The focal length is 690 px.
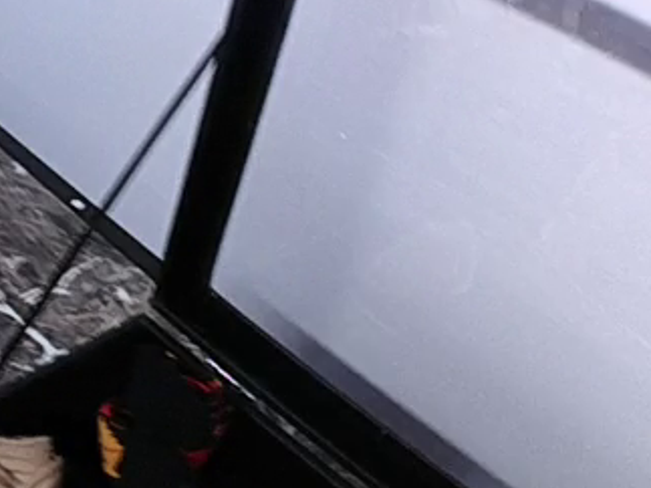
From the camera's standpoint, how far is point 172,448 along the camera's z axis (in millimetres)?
274

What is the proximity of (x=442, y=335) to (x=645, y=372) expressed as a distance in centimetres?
11.4

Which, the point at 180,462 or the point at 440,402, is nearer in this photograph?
the point at 180,462

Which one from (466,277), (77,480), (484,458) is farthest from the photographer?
(484,458)

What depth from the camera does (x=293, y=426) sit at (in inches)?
12.00

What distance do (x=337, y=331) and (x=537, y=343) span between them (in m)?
0.129

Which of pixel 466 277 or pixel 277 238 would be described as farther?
pixel 277 238

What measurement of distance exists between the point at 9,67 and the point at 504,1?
0.451 metres

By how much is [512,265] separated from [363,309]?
0.102 m

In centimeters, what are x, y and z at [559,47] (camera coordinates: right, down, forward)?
(10.6, -8.4, 28.7)

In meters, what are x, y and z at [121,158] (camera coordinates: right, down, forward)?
(-0.152, -0.064, 0.499)

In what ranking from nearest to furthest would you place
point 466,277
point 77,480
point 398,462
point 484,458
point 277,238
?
point 77,480, point 398,462, point 466,277, point 484,458, point 277,238

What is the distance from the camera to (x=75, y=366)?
297 millimetres

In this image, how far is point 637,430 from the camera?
321 millimetres

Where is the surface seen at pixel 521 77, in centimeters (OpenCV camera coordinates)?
(9.1, -7.4, 30.3)

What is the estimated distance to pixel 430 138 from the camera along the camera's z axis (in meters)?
0.342

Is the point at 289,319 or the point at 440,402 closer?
the point at 440,402

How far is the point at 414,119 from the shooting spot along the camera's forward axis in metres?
0.344

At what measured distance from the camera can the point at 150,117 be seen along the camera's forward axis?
0.465m

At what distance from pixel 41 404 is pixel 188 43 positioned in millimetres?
245

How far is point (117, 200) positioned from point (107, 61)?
108mm

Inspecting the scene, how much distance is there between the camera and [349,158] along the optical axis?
37.6 cm

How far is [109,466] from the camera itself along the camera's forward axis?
27.8 centimetres
